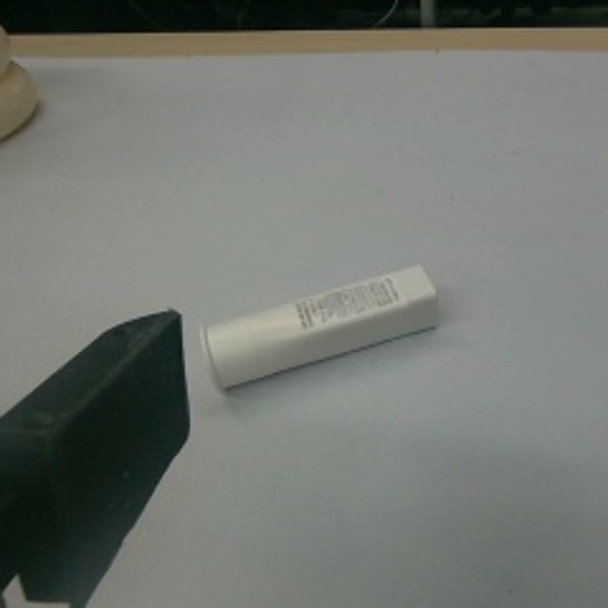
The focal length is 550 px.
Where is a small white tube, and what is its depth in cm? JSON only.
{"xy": [335, 323], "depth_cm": 20.0}
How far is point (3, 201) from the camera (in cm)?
32.2
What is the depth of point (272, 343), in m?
0.197
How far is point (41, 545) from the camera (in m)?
0.061
